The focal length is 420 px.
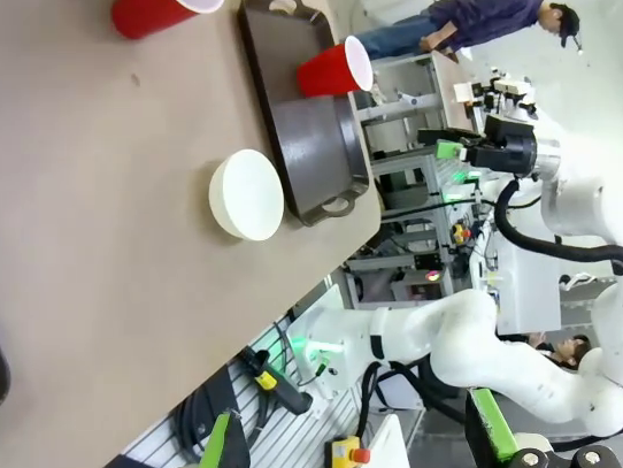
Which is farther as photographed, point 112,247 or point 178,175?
point 178,175

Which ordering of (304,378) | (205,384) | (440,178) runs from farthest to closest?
(440,178) > (304,378) > (205,384)

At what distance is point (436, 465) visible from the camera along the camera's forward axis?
239.7 centimetres

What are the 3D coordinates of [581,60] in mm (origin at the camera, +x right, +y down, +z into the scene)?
(2723, -1817, 3384)

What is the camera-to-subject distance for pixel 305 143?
748 mm

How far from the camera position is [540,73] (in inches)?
142.64

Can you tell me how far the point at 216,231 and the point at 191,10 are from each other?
12.14 inches

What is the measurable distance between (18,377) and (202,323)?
10.72 inches

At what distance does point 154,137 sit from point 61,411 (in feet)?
1.095

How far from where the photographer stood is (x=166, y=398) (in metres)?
0.462

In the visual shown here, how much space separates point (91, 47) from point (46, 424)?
1.305 feet

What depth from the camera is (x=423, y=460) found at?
2.463 metres

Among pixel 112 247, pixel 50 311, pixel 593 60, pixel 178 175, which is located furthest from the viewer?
pixel 593 60

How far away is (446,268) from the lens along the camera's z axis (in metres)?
2.614

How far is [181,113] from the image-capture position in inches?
21.09

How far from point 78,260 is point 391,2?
3874mm

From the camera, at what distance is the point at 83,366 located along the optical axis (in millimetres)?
365

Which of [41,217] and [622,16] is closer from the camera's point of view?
[41,217]

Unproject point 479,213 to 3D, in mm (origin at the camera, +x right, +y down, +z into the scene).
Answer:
(1065, -139, 2501)

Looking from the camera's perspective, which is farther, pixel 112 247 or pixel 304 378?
pixel 304 378

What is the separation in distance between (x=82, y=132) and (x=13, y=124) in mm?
85

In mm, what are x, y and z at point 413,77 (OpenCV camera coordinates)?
(725, -1136, 2818)

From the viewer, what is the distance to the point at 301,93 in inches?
29.38
